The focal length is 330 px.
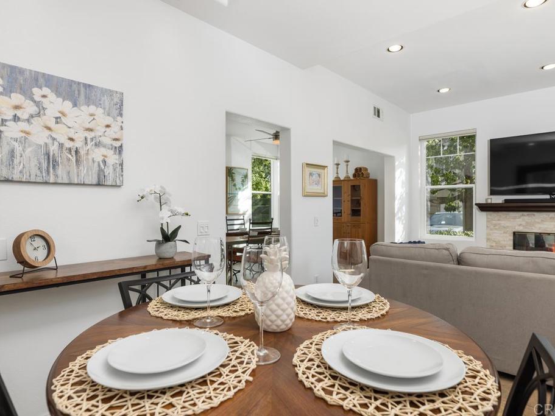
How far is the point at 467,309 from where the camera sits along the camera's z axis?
2.21m

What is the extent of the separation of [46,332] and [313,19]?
2752 millimetres

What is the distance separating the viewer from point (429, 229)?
5790 millimetres

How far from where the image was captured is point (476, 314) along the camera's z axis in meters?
2.19

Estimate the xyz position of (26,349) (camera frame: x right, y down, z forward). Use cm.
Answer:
(-131, 74, 169)

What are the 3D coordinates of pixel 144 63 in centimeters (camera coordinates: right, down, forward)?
(-91, -99, 222)

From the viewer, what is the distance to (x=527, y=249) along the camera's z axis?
4674 millimetres

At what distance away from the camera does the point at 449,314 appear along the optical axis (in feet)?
7.47

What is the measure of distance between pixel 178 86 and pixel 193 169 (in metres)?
0.62

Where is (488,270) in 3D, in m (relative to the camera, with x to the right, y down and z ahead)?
(1.37, 0.41, 2.14)

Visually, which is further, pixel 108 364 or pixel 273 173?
pixel 273 173

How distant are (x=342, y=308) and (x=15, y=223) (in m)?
1.70

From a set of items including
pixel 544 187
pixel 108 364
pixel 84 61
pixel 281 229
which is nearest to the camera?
pixel 108 364

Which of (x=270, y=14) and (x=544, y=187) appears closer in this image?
(x=270, y=14)

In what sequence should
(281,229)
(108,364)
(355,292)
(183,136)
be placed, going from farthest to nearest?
(281,229) → (183,136) → (355,292) → (108,364)

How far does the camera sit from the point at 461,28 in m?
3.07

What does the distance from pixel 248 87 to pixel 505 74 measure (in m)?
3.41

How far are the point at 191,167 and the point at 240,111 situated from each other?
2.44 ft

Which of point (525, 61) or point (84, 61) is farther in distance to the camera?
point (525, 61)

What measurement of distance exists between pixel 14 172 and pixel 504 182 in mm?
5766

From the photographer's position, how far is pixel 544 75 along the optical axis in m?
4.23

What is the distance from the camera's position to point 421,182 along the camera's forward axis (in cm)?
583

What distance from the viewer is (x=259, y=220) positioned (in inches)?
283
